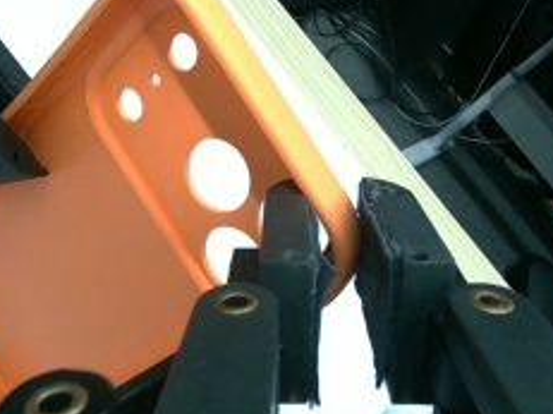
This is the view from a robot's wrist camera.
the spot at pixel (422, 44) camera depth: 185 cm
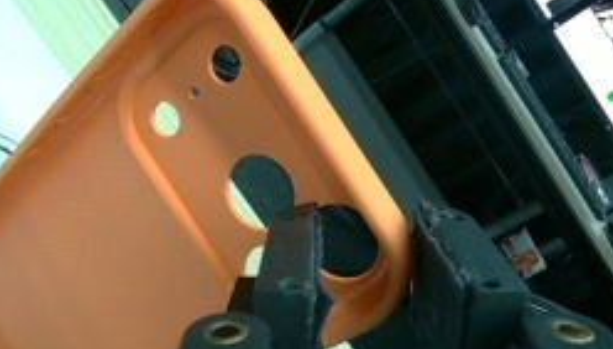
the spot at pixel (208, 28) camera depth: 10 cm
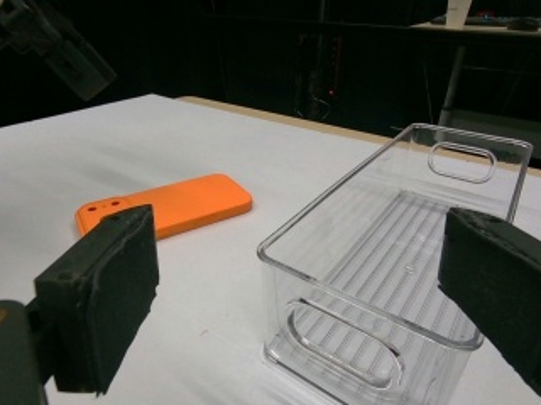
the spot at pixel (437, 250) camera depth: 30 cm
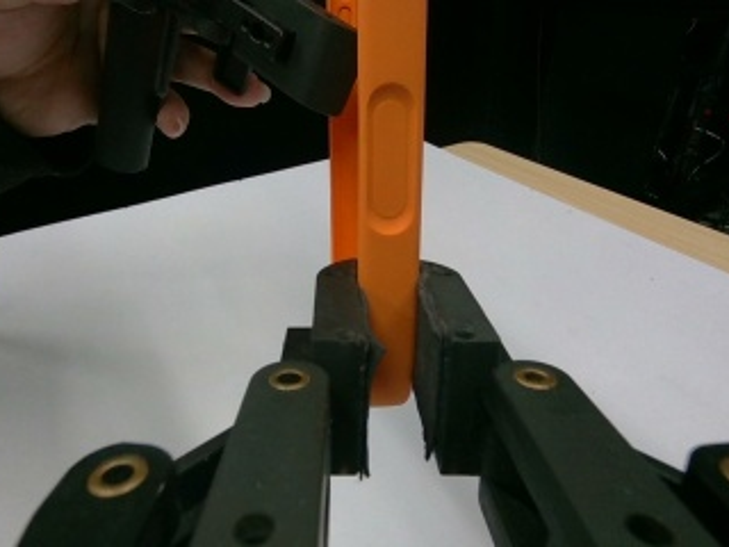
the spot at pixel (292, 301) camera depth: 36 cm
